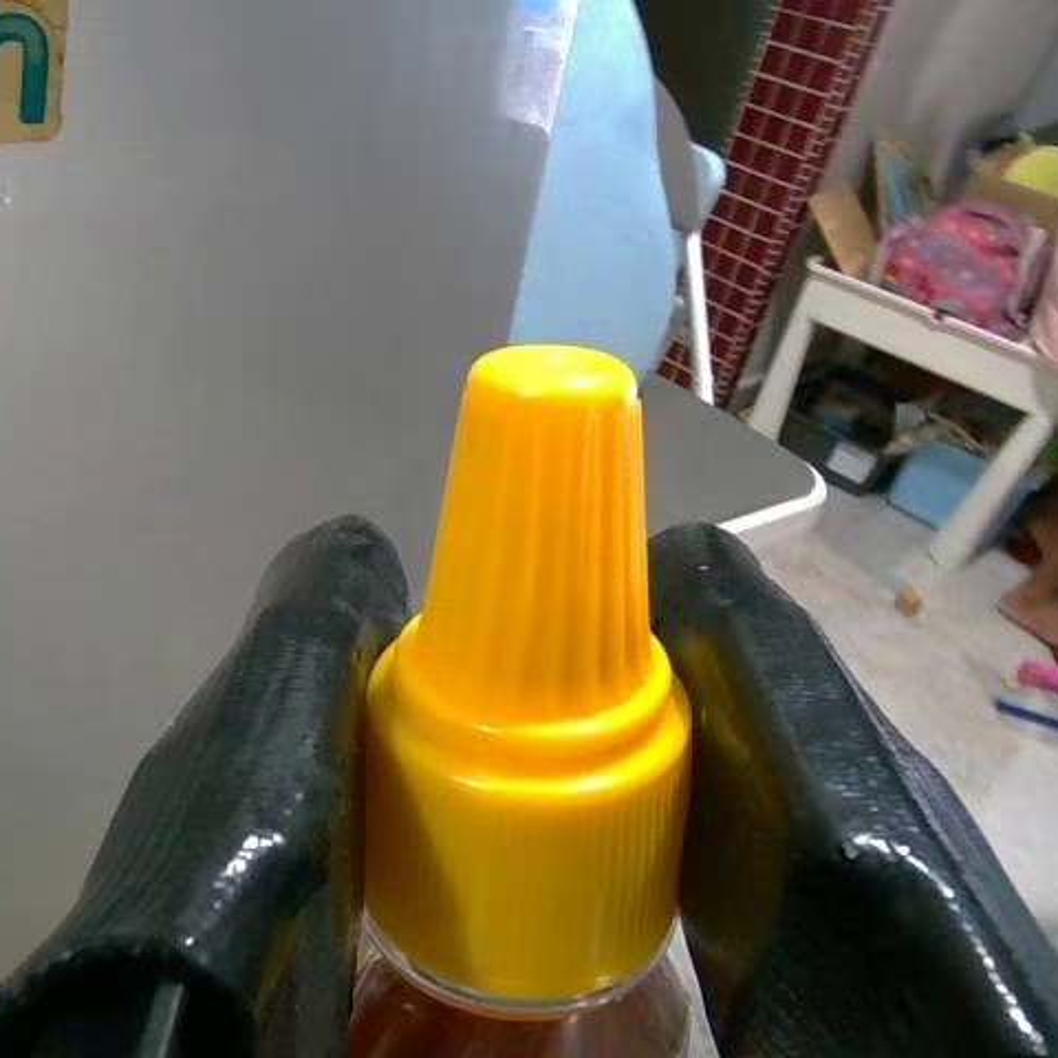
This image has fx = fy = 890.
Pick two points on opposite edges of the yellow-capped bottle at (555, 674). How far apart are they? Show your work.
True size ≈ 2.5 cm
Endpoints: (374, 671), (673, 676)
Apparent size = √((673 - 374)² + (676 - 671)²) = 299 px
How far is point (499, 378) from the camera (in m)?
0.065
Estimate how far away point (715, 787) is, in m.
0.069
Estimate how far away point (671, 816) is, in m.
0.070
